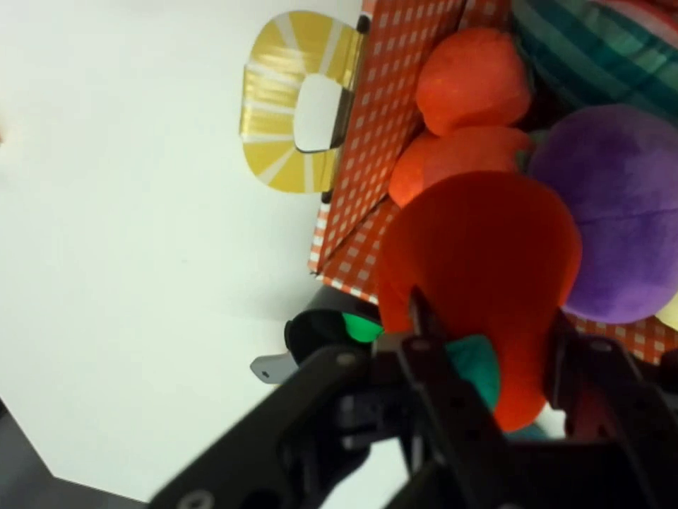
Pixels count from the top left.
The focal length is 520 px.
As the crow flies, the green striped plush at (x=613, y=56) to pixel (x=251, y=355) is 0.39 m.
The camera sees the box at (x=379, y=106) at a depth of 0.24 m.
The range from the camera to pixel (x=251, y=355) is 0.50 m.
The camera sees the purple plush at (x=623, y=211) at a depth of 0.18 m.
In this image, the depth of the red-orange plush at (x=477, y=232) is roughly 0.15 m.
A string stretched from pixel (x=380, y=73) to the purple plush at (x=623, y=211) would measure 0.11 m.
